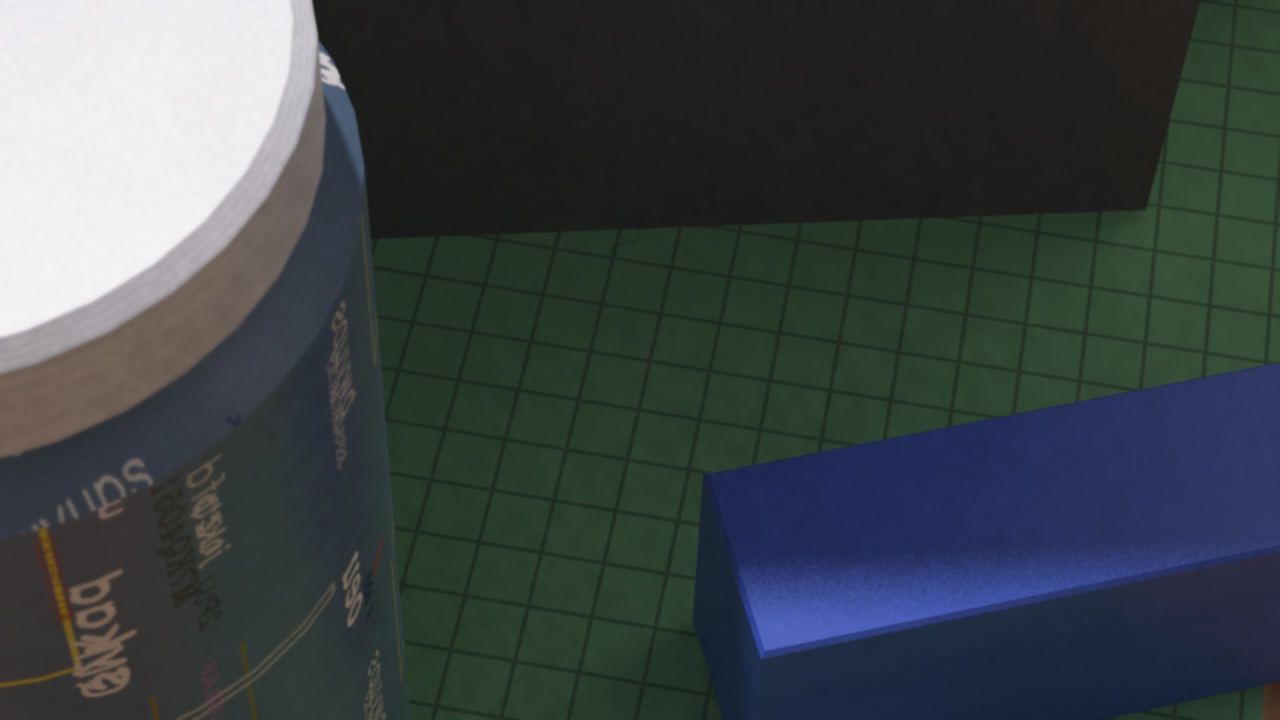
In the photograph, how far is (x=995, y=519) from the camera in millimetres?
352

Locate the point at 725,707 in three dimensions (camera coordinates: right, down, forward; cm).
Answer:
(1.1, 4.4, 37.0)

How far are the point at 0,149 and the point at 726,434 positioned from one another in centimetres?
17.5

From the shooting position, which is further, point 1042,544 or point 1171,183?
point 1171,183

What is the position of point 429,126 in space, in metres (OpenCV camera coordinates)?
(-0.029, -0.032, 0.401)

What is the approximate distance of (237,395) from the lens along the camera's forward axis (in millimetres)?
249

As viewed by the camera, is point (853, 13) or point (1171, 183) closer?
point (853, 13)

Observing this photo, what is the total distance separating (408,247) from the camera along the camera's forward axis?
41.9 cm

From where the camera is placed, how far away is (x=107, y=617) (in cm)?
25.7

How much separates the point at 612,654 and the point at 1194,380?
0.272 ft

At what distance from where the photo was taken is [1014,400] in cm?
40.6

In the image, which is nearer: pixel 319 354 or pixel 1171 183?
pixel 319 354

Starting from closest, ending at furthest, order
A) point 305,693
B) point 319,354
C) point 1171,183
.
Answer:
point 319,354 → point 305,693 → point 1171,183

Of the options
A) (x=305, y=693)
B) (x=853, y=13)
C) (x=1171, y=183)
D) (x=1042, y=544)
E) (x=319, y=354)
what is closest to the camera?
(x=319, y=354)

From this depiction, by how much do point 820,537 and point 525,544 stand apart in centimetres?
5.5

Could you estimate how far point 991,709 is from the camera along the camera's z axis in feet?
1.198

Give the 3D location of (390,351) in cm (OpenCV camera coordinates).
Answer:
(-3.5, -0.1, 40.8)

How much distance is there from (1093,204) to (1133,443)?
0.074 m

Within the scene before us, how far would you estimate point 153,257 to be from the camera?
0.234m

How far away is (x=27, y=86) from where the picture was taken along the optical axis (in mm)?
245

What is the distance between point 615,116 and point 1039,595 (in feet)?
0.321

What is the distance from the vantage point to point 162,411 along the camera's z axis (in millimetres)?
246

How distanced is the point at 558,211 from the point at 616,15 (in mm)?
41
